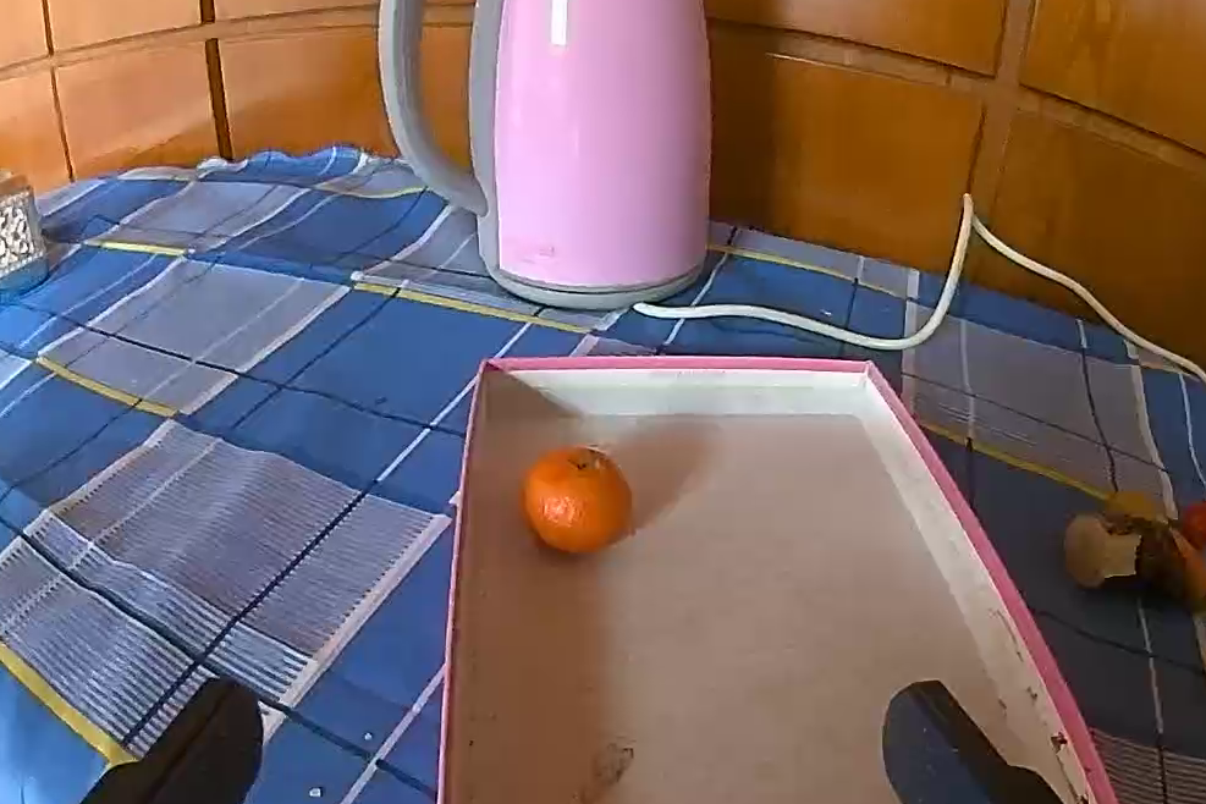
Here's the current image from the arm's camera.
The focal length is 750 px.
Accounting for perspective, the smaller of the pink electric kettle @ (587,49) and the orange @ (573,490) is the orange.
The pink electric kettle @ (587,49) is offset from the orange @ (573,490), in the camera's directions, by 8 mm to the right, 226 mm up and 89 mm forward.
